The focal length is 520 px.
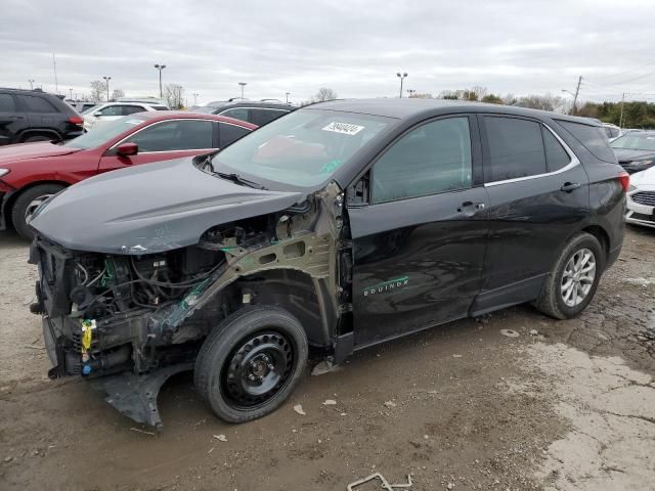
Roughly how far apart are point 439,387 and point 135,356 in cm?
192

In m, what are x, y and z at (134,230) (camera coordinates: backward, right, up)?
(-2.52, -0.94, 0.07)

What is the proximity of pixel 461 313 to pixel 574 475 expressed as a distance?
1322 millimetres

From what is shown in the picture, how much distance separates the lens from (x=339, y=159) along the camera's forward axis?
321 centimetres

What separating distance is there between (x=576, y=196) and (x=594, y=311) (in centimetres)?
131

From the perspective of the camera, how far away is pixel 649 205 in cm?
772

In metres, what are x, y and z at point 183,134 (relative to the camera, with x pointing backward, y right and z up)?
(-6.62, -1.83, 1.42)

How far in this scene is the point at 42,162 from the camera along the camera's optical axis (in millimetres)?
5805

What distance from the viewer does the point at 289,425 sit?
9.77 ft

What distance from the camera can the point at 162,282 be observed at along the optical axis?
8.84 feet

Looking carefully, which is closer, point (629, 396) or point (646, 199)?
point (629, 396)

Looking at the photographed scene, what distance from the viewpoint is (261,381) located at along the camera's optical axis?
2.97 metres

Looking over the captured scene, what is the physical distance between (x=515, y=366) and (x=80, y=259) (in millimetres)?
2956

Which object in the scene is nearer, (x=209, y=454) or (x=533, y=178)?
(x=209, y=454)

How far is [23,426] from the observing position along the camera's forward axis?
286 centimetres

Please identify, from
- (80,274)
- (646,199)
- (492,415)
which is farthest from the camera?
(646,199)

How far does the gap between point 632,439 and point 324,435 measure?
1.78m

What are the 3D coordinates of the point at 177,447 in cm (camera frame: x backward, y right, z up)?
(-277, -80, -108)

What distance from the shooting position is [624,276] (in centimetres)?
588

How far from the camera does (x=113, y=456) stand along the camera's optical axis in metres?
2.67

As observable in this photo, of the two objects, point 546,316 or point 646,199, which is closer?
point 546,316

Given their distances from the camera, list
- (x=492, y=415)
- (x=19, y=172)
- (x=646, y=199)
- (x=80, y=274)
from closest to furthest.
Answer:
(x=80, y=274)
(x=492, y=415)
(x=19, y=172)
(x=646, y=199)

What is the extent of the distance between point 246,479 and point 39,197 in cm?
458
